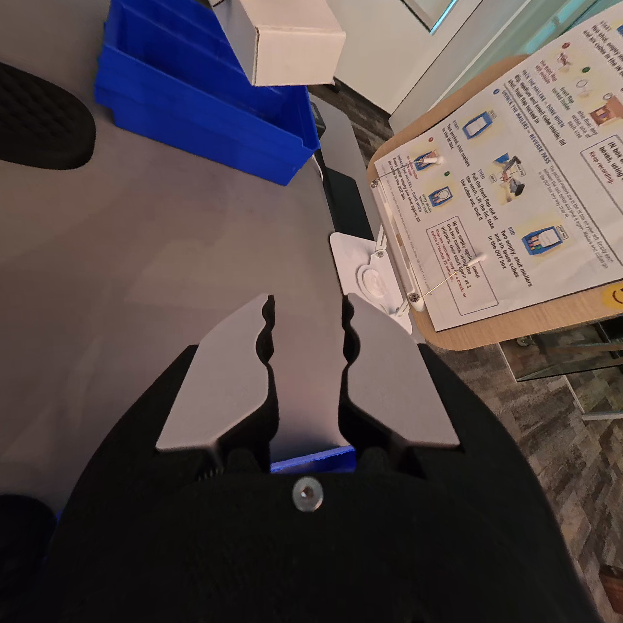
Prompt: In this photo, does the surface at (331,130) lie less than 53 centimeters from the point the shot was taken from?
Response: no

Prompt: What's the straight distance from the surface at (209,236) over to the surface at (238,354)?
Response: 33.4 centimeters

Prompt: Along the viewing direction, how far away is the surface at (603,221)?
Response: 25.9 centimeters

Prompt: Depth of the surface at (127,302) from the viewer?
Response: 28.9 centimeters

